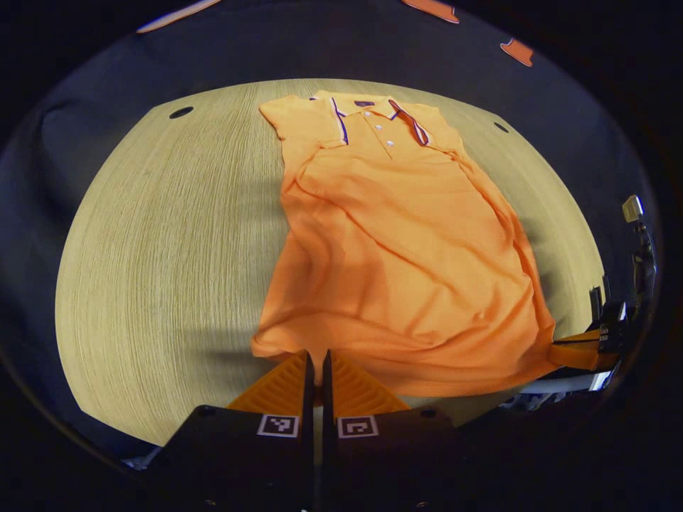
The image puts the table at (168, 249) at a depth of 181 millimeters.
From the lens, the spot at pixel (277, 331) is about 155 millimeters away.
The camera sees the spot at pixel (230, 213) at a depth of 207 millimeters.
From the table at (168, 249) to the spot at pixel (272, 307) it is 130 millimeters.
